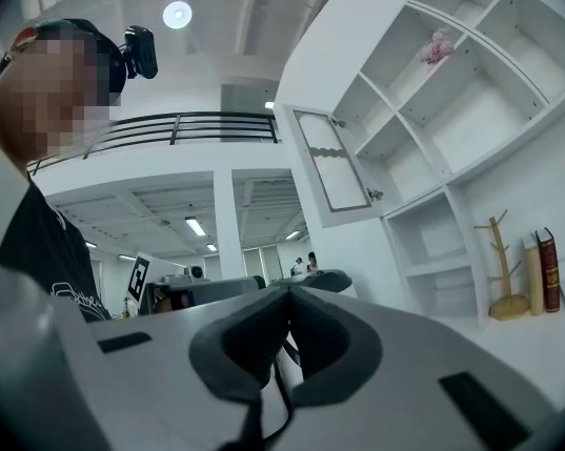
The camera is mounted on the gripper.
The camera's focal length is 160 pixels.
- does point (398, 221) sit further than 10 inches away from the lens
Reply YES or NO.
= YES
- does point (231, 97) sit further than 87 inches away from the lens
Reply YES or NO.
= YES
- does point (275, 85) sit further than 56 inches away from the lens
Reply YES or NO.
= YES
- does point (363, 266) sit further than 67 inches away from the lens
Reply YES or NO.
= NO
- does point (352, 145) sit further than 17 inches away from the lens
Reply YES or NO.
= YES
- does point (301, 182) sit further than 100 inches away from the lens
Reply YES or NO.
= NO
